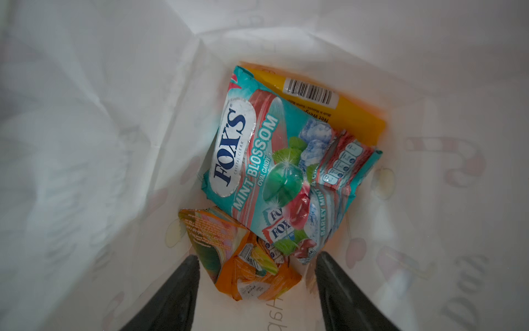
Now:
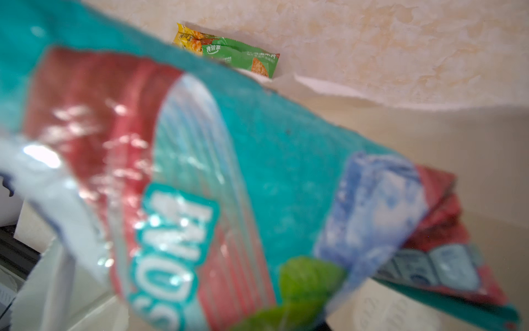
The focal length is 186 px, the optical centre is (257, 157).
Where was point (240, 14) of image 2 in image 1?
out of view
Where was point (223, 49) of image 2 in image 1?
out of view
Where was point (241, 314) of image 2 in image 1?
moved
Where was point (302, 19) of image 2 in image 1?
out of view
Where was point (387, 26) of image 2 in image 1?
out of view
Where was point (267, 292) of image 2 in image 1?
moved
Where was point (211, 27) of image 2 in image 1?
out of view
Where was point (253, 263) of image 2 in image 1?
moved
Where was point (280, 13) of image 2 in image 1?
out of view
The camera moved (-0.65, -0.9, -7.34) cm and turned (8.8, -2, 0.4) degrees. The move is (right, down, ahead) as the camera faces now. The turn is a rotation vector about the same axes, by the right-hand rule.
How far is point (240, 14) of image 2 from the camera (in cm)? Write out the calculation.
In image 1: out of view, so can't triangulate
Depth by eye ≈ 35.6 cm
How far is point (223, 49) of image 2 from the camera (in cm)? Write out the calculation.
In image 1: out of view, so can't triangulate
Depth by eye ≈ 29.3 cm
